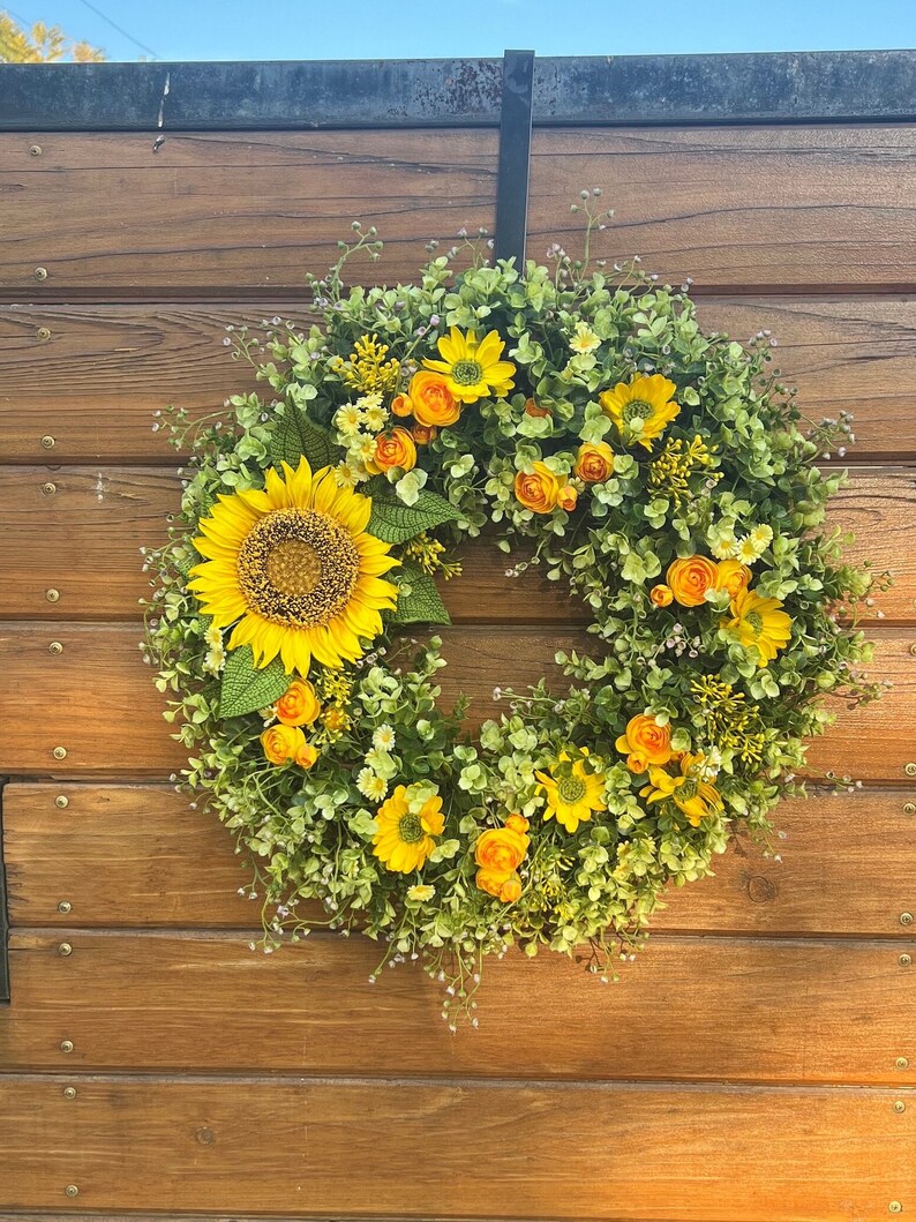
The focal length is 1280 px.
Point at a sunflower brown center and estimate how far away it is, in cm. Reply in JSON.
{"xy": [298, 567], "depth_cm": 99.9}
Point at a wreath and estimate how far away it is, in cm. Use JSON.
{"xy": [560, 496], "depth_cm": 97.0}
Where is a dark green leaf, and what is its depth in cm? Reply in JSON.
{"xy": [410, 517], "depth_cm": 99.1}
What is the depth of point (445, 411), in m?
0.970
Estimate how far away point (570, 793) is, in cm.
98.8
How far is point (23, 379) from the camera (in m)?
1.081
